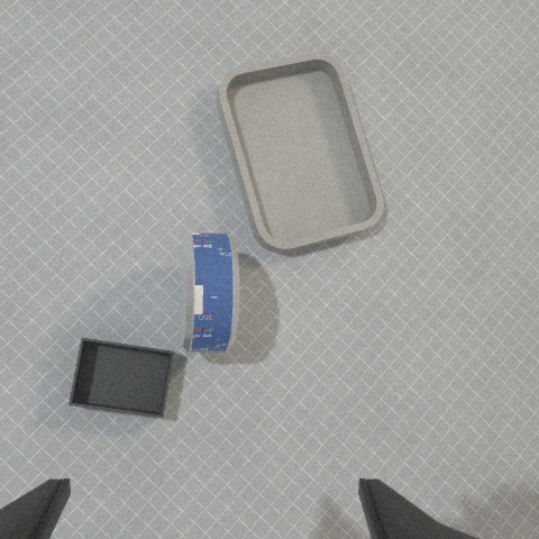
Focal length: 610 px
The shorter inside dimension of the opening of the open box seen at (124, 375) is 4.5 cm.
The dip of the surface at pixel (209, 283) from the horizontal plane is 2 deg.
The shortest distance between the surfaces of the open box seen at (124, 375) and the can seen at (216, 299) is 0.9 cm.
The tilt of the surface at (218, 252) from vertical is 56 deg.
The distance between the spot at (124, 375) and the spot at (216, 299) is 11.4 cm.
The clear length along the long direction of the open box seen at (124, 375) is 6.4 cm.
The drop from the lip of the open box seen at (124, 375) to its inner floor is 2.0 cm.
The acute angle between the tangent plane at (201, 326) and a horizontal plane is 38 deg.
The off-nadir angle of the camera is 14 deg.
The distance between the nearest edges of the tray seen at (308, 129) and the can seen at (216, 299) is 3.0 cm.
